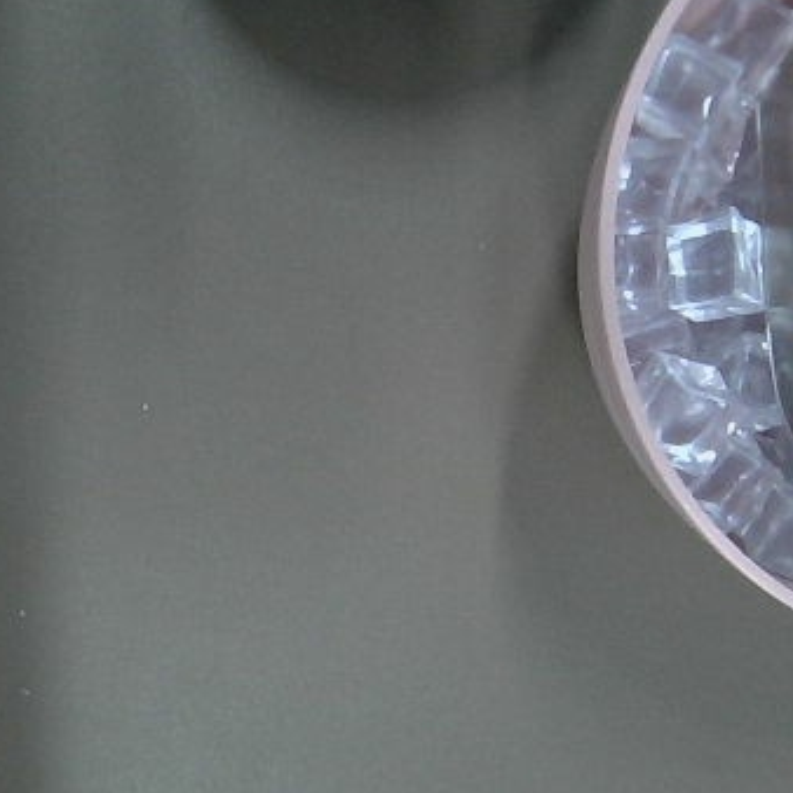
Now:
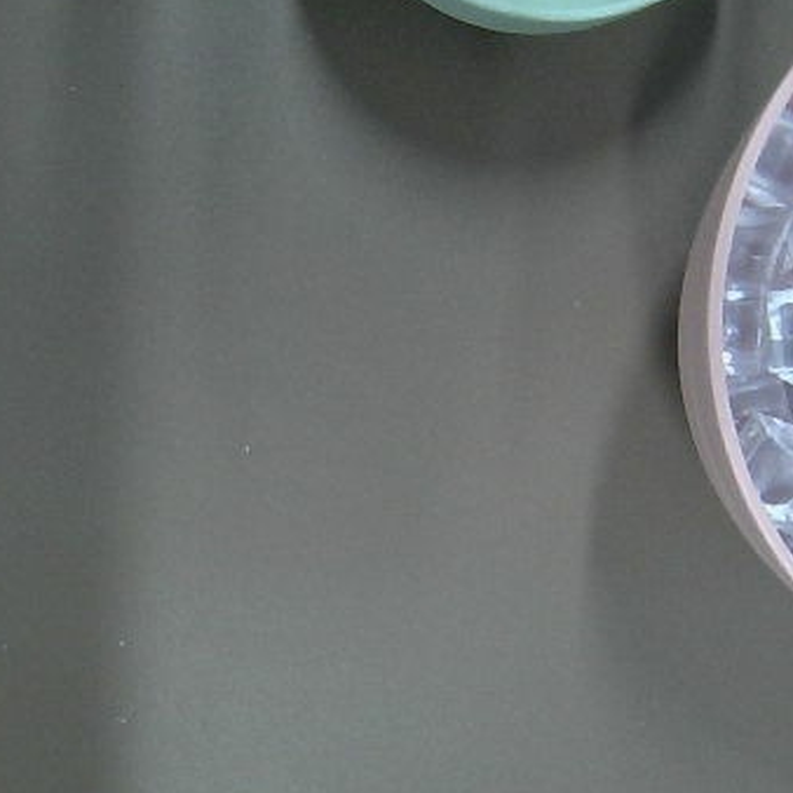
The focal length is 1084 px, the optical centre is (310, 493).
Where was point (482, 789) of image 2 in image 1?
[400, 747]
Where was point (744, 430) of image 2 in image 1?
[647, 369]
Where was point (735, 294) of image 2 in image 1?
[635, 229]
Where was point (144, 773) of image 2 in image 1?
[52, 745]
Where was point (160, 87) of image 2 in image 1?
[38, 28]
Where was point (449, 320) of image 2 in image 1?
[351, 267]
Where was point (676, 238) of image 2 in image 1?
[582, 175]
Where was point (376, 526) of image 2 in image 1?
[283, 483]
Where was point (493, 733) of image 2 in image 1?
[410, 689]
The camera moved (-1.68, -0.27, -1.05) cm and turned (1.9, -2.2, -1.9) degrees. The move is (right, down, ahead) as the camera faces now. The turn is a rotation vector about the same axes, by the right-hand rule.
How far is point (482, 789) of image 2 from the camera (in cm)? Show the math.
Match in image 1: (400, 747)
Lens distortion: small
Without the rotation = (400, 747) rotated by (-1.9, 2.2, 1.9) degrees = (434, 790)
Disparity in x = 434 - 482 = -48 px
Pixels from centre = 434 - 310 = 124 px
Depth = (focal length * move right - pixels from centre * move ahead) / disparity = (1084 * (-1.68) - 124 * (-1.05)) / (-48) = (-1821.12 - (-130.2)) / (-48) = -1690.92 / (-48) = 35.2 cm
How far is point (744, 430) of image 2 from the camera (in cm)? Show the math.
Match in image 1: (647, 369)
Lens distortion: small
Without the rotation = (647, 369) rotated by (-1.9, 2.2, 1.9) degrees = (695, 416)
Disparity in x = 695 - 744 = -49 px
Pixels from centre = 695 - 310 = 385 px
Depth = (focal length * move right - pixels from centre * move ahead) / disparity = (1084 * (-1.68) - 385 * (-1.05)) / (-49) = (-1821.12 - (-404.25)) / (-49) = -1416.87 / (-49) = 28.9 cm
